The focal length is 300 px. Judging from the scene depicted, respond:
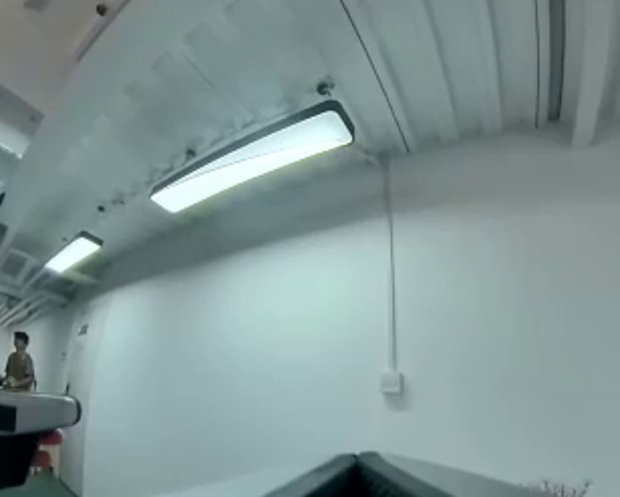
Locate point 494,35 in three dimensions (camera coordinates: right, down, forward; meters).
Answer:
(0.722, -0.939, 1.039)

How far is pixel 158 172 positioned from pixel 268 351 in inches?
56.56

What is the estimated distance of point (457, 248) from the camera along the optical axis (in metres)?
1.269

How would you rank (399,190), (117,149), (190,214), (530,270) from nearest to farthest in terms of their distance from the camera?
(530,270), (399,190), (117,149), (190,214)

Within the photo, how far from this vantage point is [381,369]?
3.917ft

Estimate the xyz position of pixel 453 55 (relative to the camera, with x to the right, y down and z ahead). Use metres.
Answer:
(0.593, -0.880, 1.171)

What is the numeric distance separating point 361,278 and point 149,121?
1484 mm

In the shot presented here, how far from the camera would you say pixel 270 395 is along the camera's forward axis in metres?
1.430

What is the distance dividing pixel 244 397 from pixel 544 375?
1.435 metres

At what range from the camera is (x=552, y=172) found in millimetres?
1184

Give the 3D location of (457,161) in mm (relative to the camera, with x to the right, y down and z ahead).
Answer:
(765, -483, 1494)

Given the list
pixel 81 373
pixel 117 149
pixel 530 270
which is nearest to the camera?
pixel 530 270

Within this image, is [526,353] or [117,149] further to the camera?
[117,149]

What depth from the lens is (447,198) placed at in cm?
142.3

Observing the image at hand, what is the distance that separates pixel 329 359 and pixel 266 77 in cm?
136.9

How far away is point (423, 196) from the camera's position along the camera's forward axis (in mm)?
1505

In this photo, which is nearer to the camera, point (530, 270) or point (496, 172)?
point (530, 270)

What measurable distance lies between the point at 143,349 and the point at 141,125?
161.7 centimetres

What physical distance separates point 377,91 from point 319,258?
903mm

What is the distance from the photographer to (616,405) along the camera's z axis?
63.9 centimetres

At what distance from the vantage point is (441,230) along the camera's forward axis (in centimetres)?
135.7

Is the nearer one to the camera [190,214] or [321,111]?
[321,111]

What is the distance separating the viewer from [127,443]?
189.7 cm
